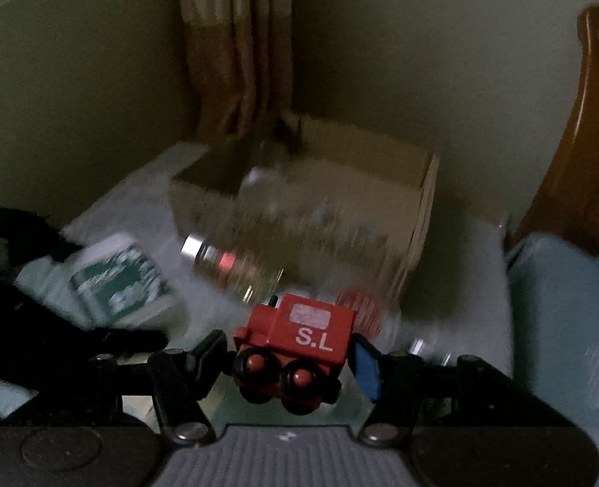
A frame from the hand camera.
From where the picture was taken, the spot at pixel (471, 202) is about 86.4 centimeters away.
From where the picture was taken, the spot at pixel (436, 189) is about 90.0 centimeters away.
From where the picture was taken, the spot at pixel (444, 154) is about 82.6 centimeters away.
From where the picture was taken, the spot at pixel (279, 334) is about 12.3 centimeters away.
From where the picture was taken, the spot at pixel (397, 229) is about 37.5 centimeters away.
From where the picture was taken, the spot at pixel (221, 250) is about 33.1 centimeters away.
